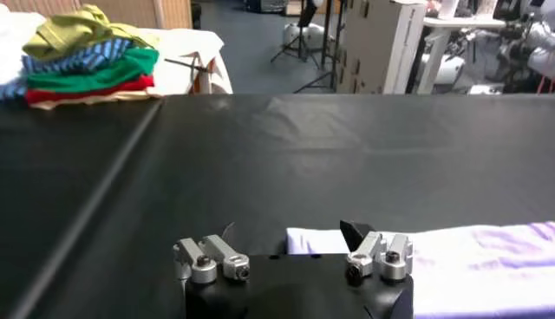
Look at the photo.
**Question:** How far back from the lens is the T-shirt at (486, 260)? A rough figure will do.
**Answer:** 267 mm

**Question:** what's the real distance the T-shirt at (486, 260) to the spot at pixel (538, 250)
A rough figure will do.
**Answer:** 63 mm

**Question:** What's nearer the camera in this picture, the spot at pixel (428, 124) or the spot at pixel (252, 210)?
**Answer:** The spot at pixel (252, 210)

